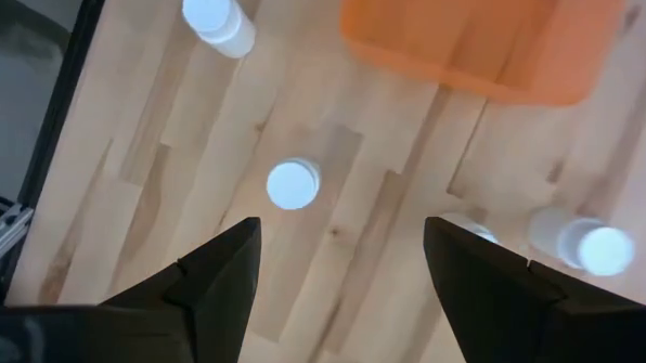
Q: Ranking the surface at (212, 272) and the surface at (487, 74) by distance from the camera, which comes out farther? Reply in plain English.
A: The more distant is the surface at (487, 74).
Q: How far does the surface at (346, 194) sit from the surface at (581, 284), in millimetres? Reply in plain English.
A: ~265 mm
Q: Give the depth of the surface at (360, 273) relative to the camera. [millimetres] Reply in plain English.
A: Approximately 335 mm.
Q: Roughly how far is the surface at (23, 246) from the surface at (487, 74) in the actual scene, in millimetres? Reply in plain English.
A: I get 478 mm.
